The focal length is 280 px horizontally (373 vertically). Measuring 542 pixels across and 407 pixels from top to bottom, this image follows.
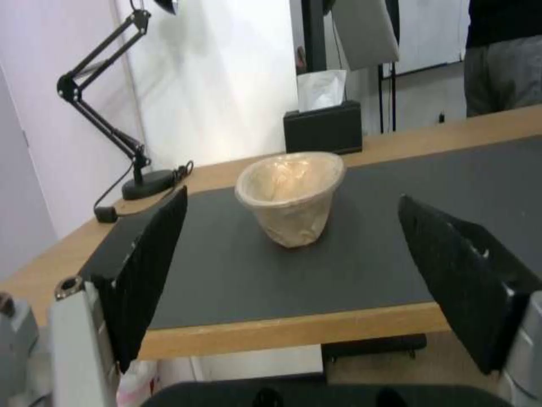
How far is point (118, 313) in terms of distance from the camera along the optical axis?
0.078 meters

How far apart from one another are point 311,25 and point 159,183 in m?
0.630

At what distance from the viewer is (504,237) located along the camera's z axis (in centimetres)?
31.1

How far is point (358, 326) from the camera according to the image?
0.269m

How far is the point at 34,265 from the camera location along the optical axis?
0.487 m

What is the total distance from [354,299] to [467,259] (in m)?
0.206

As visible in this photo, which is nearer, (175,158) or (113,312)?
(113,312)

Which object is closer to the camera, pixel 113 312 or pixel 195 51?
pixel 113 312

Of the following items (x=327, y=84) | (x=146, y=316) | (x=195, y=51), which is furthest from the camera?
(x=195, y=51)

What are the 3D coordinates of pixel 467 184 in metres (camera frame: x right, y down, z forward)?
(0.314, -0.024, 0.433)

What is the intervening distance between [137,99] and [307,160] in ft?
2.256

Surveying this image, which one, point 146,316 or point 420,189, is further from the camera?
point 420,189

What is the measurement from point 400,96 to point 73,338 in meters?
3.160

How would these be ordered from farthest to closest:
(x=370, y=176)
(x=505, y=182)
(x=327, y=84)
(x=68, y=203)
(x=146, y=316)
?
(x=68, y=203) → (x=327, y=84) → (x=370, y=176) → (x=505, y=182) → (x=146, y=316)

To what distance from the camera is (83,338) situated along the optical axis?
0.063 meters

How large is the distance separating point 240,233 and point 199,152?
0.531m

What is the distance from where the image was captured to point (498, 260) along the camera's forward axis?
0.257 ft

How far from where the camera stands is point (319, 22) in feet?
3.013

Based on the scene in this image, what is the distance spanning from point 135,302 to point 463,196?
1.507ft

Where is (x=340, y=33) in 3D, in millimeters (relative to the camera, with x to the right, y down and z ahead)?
(525, -971, 2059)

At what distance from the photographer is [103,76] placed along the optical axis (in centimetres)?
85.9

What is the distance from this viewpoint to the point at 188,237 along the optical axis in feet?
1.544

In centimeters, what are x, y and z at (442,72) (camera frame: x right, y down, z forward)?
(171.1, -98.9, 270.0)
